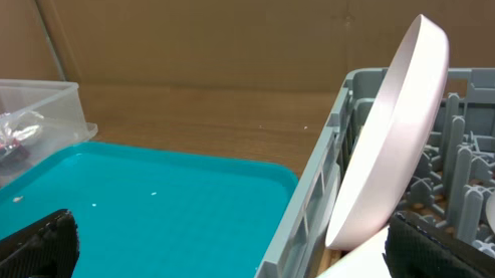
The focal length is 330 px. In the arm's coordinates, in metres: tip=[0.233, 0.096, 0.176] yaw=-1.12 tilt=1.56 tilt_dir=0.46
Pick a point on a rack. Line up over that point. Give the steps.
Rack: pixel (315, 192)
Spot straight below the gripper: below the image
Gap right in the image ≈ 0.050 m
Gap up in the image ≈ 0.133 m
Image right, in the arm's axes = (cos(yaw), sin(yaw)) = (cos(-1.12), sin(-1.12)) = (0.436, -0.900)
Image up, in the arm's axes = (-sin(yaw), cos(yaw)) = (0.900, 0.436)
Move = gap right * image right + gap up * image up = 0.050 * (0.436, -0.900) + 0.133 * (0.900, 0.436) = (0.142, 0.013) m
Target = tip + move = (0.233, 0.096) + (0.142, 0.013) = (0.375, 0.109) m
Distance to move = sqrt(0.142^2 + 0.013^2) = 0.143 m
Lined up before moving (within 0.02 m)? 0.143 >= 0.02, so no
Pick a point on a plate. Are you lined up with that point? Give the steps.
Plate: pixel (390, 130)
Spot straight below the gripper: below the image
Gap right in the image ≈ 0.080 m
Gap up in the image ≈ 0.077 m
Image right, in the arm's axes = (cos(yaw), sin(yaw)) = (cos(-1.12), sin(-1.12)) = (0.436, -0.900)
Image up, in the arm's axes = (-sin(yaw), cos(yaw)) = (0.900, 0.436)
Move = gap right * image right + gap up * image up = 0.080 * (0.436, -0.900) + 0.077 * (0.900, 0.436) = (0.104, -0.038) m
Target = tip + move = (0.233, 0.096) + (0.104, -0.038) = (0.337, 0.058) m
Distance to move = sqrt(0.104^2 + (-0.038)^2) = 0.111 m
Lined up (within 0.02 m)? 0.111 >= 0.02, so no
